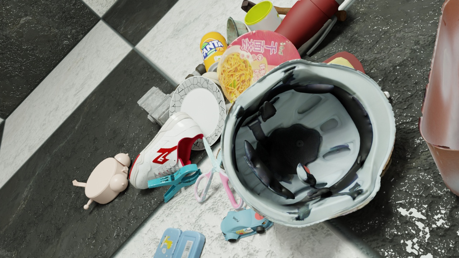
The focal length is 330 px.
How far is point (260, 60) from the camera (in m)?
0.70
